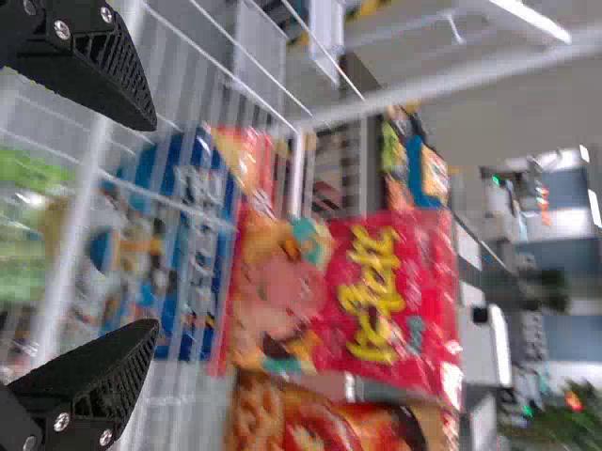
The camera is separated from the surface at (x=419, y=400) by 12.4 in.
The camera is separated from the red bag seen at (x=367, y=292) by 12.3 in.
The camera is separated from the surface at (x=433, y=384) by 11.2 in.
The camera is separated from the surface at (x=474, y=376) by 135.0 in.
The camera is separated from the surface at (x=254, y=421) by 12.5 in.
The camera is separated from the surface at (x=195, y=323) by 15.6 in.
